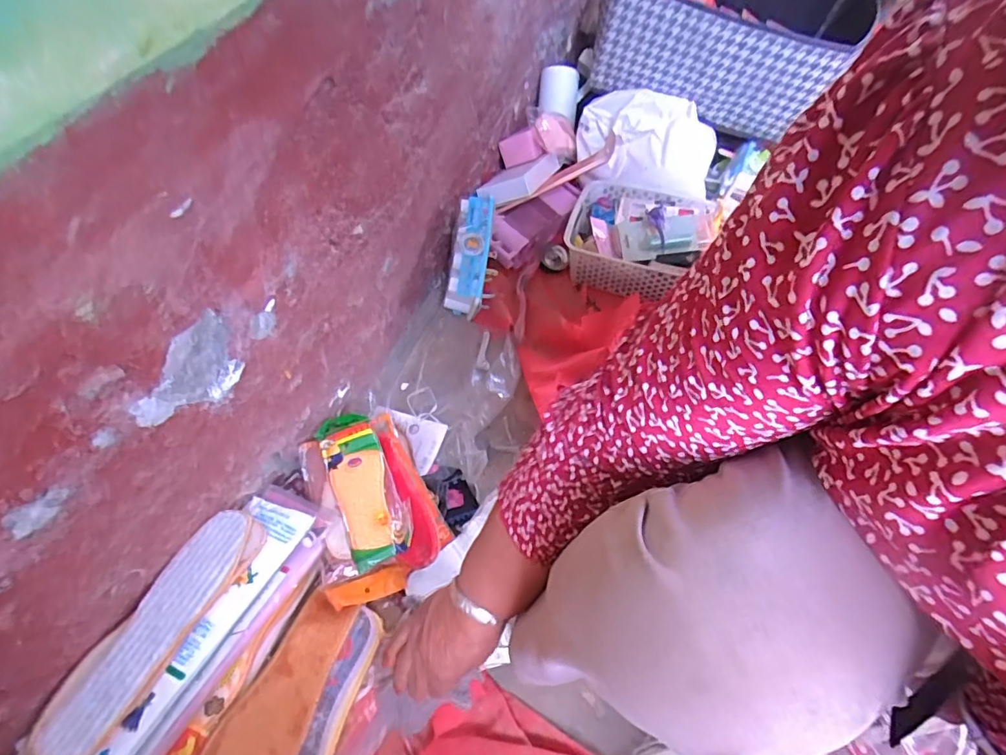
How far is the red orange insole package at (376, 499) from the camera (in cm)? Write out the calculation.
Edge pixels: (326, 435), (401, 590)
Real size: about 21.8 cm
Size in pixels = sqrt((401 - 326)^2 + (590 - 435)^2) = 172 px
Focal length: about 510 px
Depth = focal length * real size / size in pixels = 510 * 21.8 / 172 = 64.6 cm
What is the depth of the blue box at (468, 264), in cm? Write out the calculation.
Edge pixels: (479, 196), (460, 314)
Real size: about 19.8 cm
Size in pixels = sqrt((479 - 460)^2 + (314 - 196)^2) = 120 px
Depth = focal length * real size / size in pixels = 510 * 19.8 / 120 = 84.2 cm
